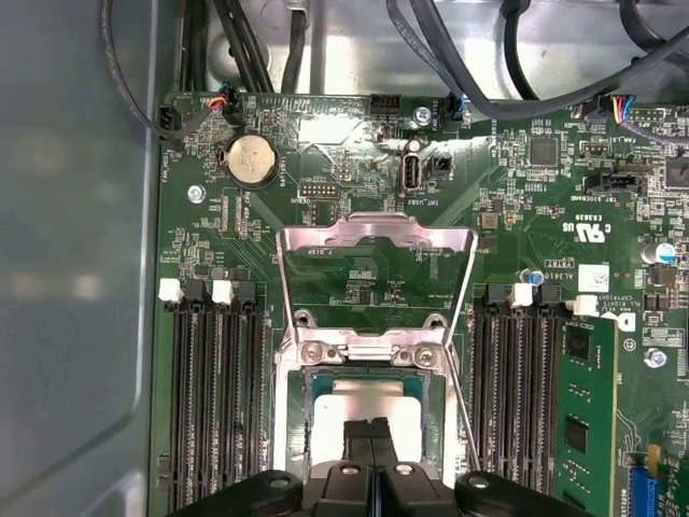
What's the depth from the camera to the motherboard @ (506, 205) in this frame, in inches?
7.1 in, roughly.
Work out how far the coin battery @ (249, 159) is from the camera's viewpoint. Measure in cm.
Roughly 17.5 cm.
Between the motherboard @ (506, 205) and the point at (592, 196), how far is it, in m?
Just about 0.037 m.
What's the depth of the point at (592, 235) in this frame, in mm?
Estimated at 179 mm.
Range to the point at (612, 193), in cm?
Roughly 17.9 cm.
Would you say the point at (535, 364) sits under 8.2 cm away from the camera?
No
